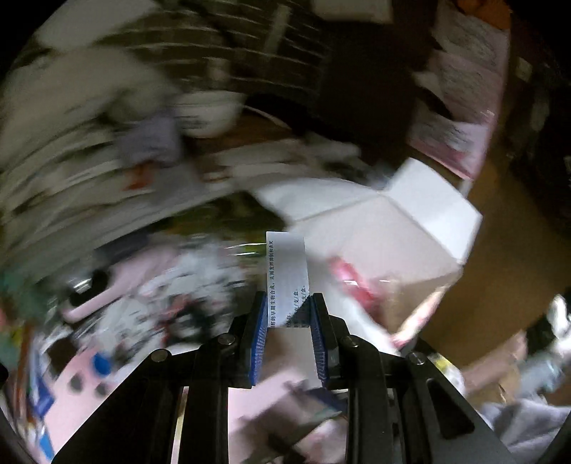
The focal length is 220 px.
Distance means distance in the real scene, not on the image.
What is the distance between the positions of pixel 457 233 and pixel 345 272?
0.168m

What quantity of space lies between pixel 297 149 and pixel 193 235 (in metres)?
0.220

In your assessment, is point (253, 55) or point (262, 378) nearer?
point (262, 378)

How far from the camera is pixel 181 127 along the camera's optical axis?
26.6 centimetres

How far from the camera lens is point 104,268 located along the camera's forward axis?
8.44 inches

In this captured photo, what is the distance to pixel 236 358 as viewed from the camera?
74 millimetres

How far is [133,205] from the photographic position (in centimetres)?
22.9

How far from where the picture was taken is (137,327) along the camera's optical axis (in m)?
0.214

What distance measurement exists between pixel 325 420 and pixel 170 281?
10.56 inches

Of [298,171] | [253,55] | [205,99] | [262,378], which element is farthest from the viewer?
[253,55]

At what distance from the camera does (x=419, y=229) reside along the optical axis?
9.66 inches

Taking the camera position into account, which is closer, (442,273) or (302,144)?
(442,273)

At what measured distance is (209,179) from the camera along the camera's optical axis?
11.65 inches

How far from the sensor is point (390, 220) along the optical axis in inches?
10.74

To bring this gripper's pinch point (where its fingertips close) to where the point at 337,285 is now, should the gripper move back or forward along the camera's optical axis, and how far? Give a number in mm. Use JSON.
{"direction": "forward", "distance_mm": 34}

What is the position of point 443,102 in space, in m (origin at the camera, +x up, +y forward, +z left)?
(0.263, 0.266, -0.297)

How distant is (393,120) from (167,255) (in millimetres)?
585

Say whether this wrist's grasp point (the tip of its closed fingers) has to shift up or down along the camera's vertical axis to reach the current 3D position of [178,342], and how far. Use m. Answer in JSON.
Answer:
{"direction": "down", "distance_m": 0.081}

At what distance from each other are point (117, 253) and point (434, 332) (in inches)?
33.92

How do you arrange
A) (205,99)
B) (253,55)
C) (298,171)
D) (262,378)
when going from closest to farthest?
(262,378), (205,99), (298,171), (253,55)

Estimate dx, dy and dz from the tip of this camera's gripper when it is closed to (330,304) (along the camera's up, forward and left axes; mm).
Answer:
(-13, 33, -36)

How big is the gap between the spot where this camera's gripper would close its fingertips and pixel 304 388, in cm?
16.0

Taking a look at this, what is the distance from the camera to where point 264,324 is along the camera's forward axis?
105 mm

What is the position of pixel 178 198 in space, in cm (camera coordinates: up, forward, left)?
(5.9, 26.4, 14.1)

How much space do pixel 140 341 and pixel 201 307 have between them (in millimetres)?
95

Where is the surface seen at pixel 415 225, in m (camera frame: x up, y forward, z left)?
(0.023, 0.247, -0.169)

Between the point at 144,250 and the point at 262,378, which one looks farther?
the point at 144,250
